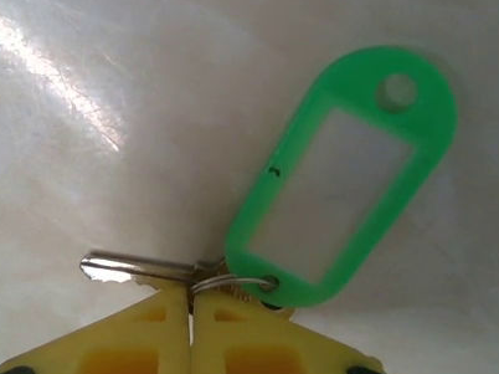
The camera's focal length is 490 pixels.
Q: Is the robot's tool lined up with the key at <130, 266>, allowing 1 inch of error? True or false?
A: true
Q: In the end effector frame, what up/down move lines me up with the green plastic tag at <345, 180>?
A: Looks like 1.2 inches up.
Q: What left-right shift would put the TCP in line with the green plastic tag at <345, 180>?
A: It comes to 1.0 inches right.
